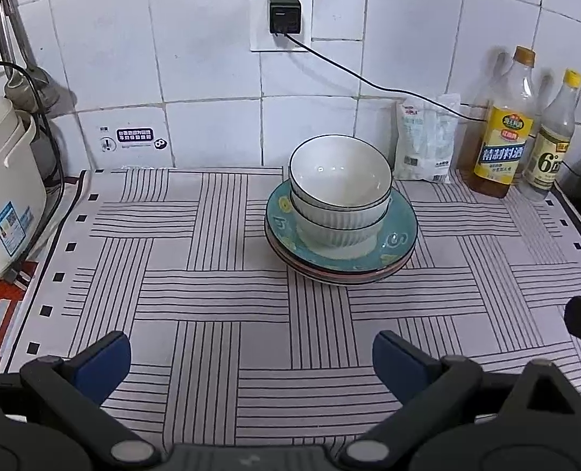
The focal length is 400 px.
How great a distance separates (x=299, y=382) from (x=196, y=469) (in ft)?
1.248

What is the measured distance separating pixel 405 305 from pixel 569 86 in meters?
0.476

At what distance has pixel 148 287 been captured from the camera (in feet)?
1.569

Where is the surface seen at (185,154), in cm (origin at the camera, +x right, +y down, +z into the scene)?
(-15.9, -12.5, 58.2)

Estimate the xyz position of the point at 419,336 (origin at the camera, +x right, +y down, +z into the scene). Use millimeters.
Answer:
(159, 121, 456)

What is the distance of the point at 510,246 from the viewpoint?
570mm

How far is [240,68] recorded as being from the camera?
509mm

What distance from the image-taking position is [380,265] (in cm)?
47.5

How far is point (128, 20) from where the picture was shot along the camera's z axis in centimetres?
44.3

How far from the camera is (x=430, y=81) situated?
0.539 meters

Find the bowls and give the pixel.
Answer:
(340,181)

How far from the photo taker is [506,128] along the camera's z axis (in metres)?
0.553

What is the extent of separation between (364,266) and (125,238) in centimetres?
33.4

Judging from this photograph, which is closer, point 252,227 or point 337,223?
point 337,223

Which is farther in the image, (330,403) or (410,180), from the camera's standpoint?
(410,180)

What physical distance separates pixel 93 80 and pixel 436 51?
1.627 feet

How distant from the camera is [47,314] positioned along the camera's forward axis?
42.7cm

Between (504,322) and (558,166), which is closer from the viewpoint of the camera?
(504,322)
